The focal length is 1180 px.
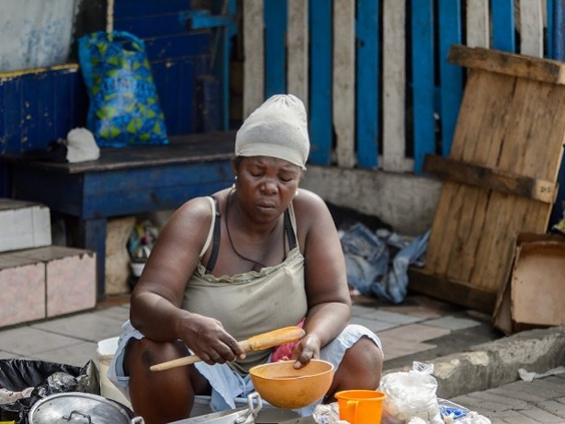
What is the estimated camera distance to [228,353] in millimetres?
3708

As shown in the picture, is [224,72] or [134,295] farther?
[224,72]

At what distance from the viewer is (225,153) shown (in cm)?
715

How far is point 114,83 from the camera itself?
7154mm

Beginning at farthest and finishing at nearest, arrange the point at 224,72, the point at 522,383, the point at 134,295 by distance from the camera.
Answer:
the point at 224,72 → the point at 522,383 → the point at 134,295

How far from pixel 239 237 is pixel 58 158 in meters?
2.60

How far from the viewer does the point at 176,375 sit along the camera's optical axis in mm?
3939

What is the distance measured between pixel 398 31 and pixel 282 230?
3348 mm

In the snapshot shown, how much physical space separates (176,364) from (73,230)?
3.25 m

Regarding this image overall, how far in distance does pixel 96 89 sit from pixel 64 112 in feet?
0.86

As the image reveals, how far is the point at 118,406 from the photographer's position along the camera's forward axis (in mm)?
3801

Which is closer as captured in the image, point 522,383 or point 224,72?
point 522,383

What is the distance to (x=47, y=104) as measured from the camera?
7.14 metres

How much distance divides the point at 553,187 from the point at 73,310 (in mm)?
2711

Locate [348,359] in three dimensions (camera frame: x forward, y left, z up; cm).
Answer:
(412, -23, -51)

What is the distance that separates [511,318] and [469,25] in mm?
1842

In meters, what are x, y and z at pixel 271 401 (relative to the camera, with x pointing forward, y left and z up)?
(3.79, 0.04, -0.61)

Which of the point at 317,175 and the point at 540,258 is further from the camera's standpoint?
the point at 317,175

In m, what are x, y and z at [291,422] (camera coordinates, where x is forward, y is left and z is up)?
(4.13, -0.03, -0.74)

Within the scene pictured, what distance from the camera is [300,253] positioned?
4360 millimetres

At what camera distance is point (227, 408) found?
13.2 feet

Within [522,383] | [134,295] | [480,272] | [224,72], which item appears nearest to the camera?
[134,295]

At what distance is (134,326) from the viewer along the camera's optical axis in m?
4.06
